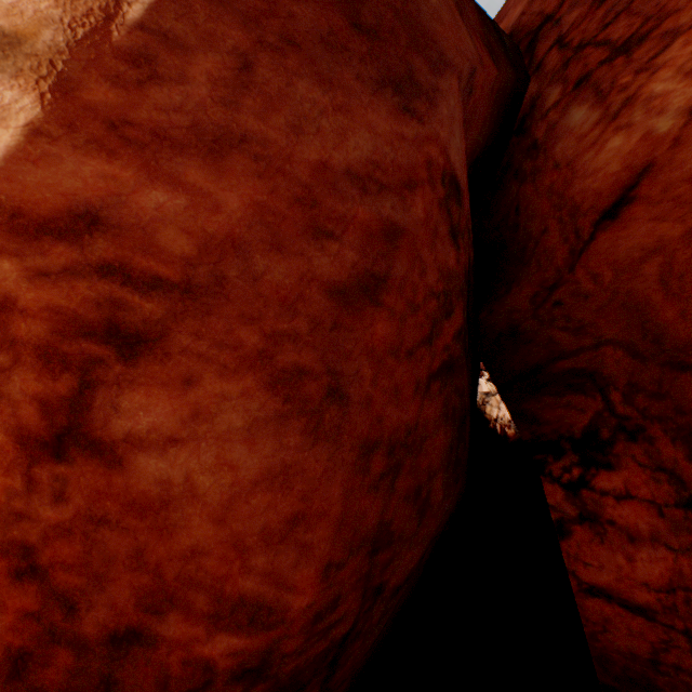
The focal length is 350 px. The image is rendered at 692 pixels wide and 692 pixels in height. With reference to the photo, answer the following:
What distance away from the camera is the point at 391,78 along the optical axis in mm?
2180

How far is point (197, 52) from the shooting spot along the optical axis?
1.85 metres

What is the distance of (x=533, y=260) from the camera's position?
4480 millimetres

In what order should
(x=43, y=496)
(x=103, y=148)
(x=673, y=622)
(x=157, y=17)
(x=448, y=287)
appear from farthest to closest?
(x=673, y=622) > (x=448, y=287) > (x=157, y=17) > (x=103, y=148) > (x=43, y=496)

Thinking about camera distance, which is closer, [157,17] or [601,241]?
[157,17]

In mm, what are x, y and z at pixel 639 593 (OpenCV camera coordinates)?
(2926, 2463, 3449)

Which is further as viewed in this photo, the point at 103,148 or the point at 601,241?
the point at 601,241

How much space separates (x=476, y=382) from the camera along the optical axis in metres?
5.16

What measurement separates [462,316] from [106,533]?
276 centimetres

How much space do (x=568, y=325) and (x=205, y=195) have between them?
403cm

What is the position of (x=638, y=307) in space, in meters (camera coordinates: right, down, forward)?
(2.91, -0.38, 3.44)

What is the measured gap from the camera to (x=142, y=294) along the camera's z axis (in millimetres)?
1628

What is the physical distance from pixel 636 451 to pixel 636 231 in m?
2.17

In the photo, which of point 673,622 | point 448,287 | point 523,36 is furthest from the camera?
point 523,36

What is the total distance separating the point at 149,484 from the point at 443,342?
7.02 ft

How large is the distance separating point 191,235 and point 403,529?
99.0 inches

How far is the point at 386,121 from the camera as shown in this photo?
83.7 inches

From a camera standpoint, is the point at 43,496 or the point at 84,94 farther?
the point at 84,94

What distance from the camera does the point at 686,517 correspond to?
319 centimetres

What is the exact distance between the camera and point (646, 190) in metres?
3.23

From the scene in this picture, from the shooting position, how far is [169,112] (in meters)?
1.77

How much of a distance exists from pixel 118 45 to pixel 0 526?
233cm

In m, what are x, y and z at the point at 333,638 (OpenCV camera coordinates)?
(-0.08, 2.00, 2.36)
